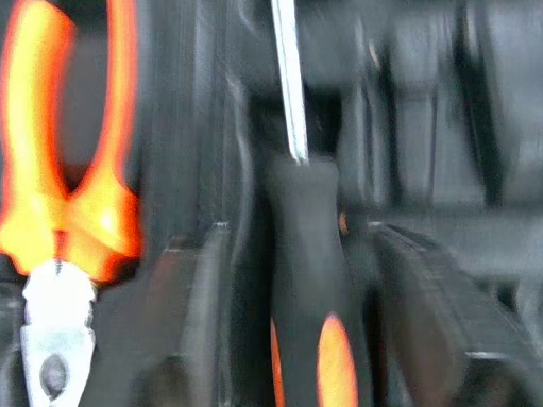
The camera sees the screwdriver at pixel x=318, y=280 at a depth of 3.9 in.
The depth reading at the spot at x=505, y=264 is 4.1 in.
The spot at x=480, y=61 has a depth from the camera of 4.5 in.
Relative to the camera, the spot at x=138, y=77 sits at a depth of 4.8 in.
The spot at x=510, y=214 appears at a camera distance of 4.2 in.
